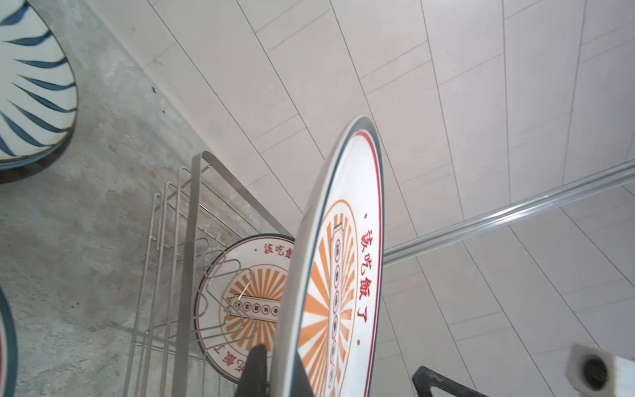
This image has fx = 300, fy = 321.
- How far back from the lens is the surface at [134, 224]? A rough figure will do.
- 32 centimetres
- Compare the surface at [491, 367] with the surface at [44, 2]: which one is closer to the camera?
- the surface at [44, 2]
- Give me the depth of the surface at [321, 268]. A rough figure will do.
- 15 centimetres
